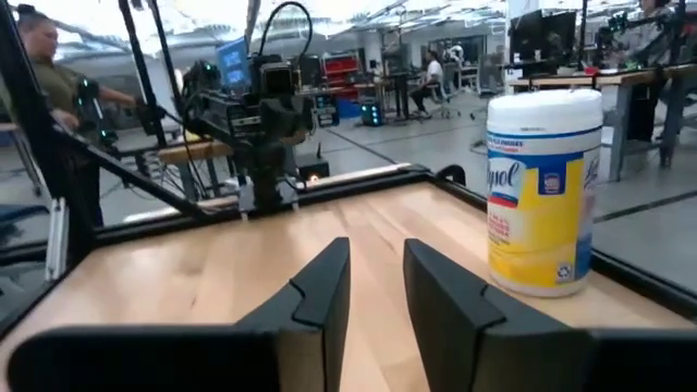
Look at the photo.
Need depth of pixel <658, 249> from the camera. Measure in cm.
200.0cm

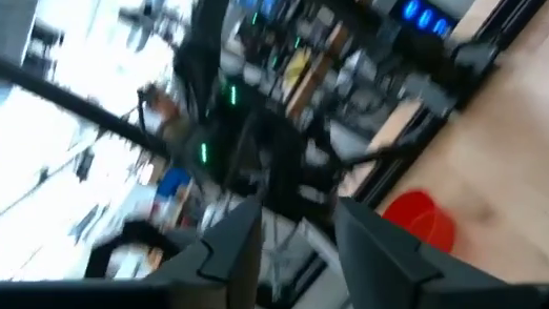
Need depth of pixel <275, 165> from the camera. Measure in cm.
44.0cm

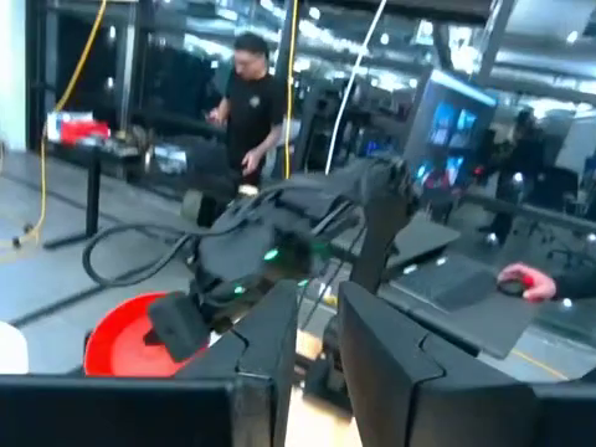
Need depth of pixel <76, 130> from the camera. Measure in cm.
253.6cm

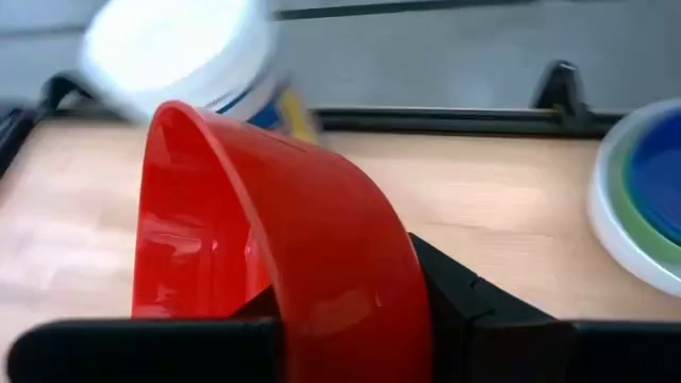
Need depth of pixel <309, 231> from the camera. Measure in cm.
6.7cm

